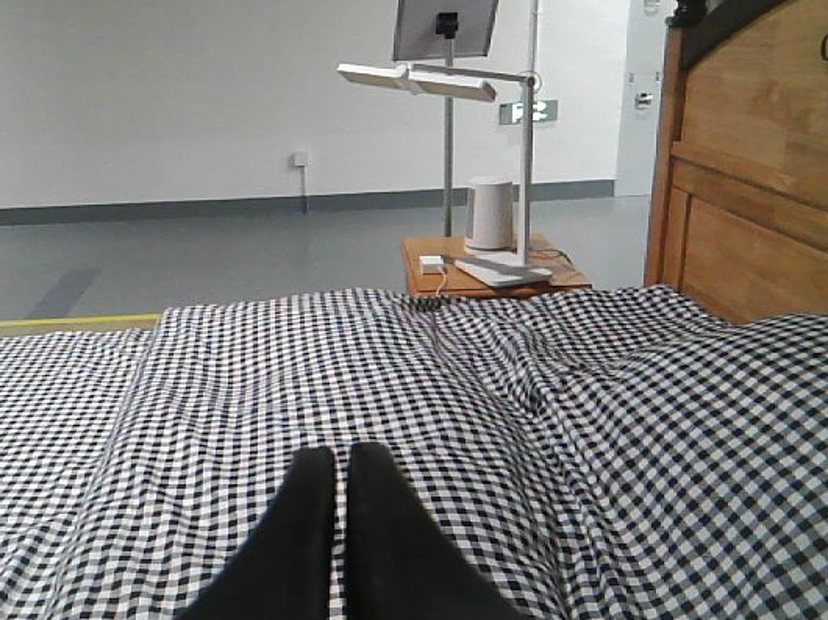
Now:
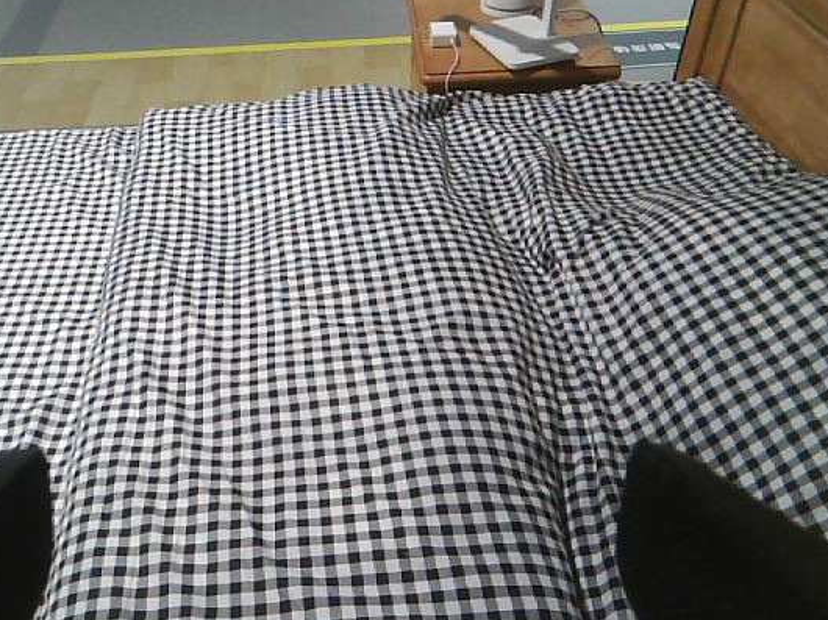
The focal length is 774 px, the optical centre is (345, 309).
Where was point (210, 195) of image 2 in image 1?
[218, 363]
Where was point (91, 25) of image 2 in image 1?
[118, 296]
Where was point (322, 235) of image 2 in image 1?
[321, 381]
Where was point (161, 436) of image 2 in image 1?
[157, 527]
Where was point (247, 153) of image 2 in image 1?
[255, 331]
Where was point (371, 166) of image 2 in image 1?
[367, 333]
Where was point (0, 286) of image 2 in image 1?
[11, 440]
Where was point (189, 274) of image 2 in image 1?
[195, 412]
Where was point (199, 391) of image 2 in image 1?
[197, 494]
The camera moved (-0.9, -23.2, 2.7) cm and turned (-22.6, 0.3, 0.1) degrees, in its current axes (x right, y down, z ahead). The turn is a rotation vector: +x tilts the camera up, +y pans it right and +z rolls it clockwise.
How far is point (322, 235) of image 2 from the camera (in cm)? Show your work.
Same point in image 1: (321, 381)
Lens distortion: small
With the camera's turn undone = (321, 381) rotated by (22.6, -0.3, -0.1) degrees = (316, 68)
Parallax in y = 68 - 235 = -167 px
Pixels from centre = 68 - 309 = -241 px
Depth = (focal length * move down - pixels from centre * move ahead) / parallax = (774 * (-23.2) - (-241) * 2.7) / (-167) = (-17956.8 - (-650.7)) / (-167) = -17306.1 / (-167) = 103.6 cm
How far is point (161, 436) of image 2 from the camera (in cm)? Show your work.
Same point in image 1: (157, 527)
Lens distortion: small
With the camera's turn undone = (157, 527) rotated by (22.6, -0.3, -0.1) degrees = (159, 216)
Parallax in y = 216 - 436 = -220 px
Pixels from centre = 216 - 309 = -93 px
Depth = (focal length * move down - pixels from centre * move ahead) / parallax = (774 * (-23.2) - (-93) * 2.7) / (-220) = (-17956.8 - (-251.1)) / (-220) = -17705.7 / (-220) = 80.5 cm
